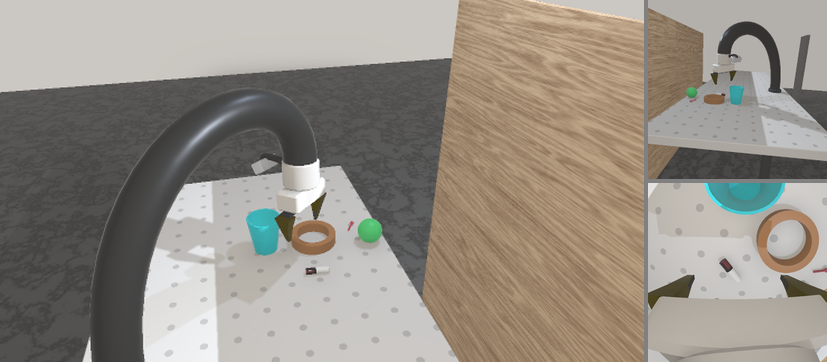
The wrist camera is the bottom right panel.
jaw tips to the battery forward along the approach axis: 7.7 cm
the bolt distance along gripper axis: 6.5 cm
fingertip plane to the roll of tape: 6.2 cm
